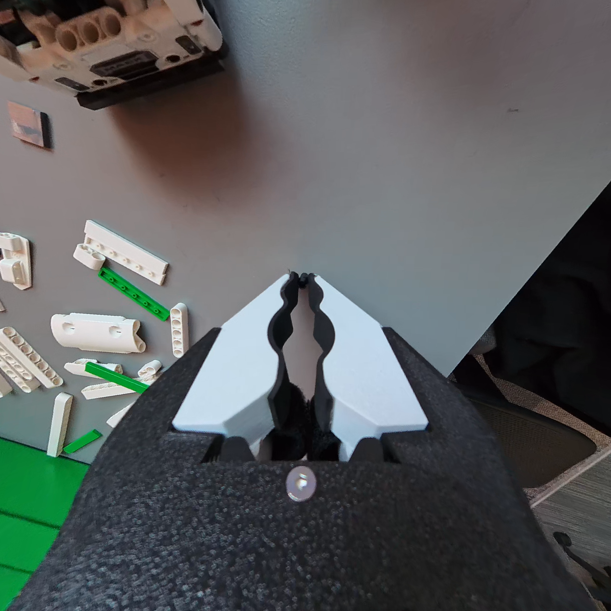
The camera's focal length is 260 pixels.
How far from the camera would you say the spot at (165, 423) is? 6.4 centimeters.
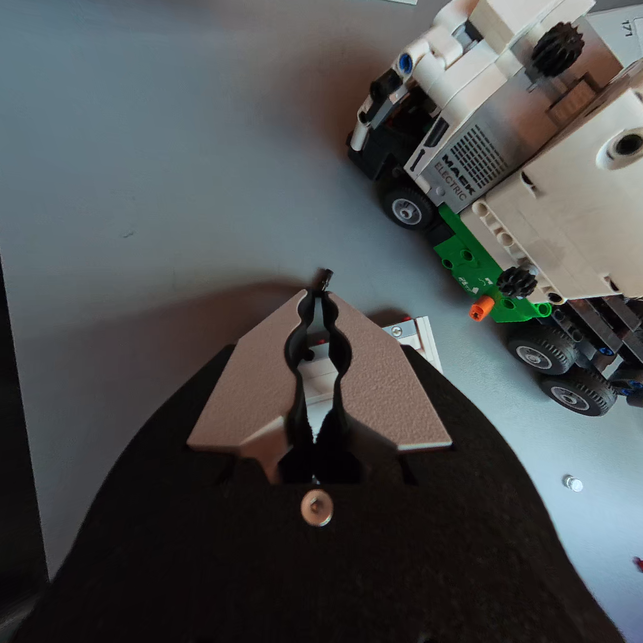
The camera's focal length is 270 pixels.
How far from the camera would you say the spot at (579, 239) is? 8.9 centimeters.
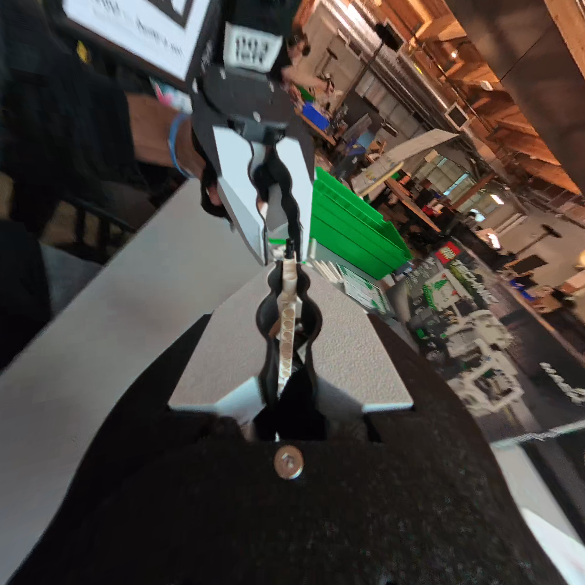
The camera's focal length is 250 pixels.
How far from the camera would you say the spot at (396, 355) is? 7.8 centimeters.
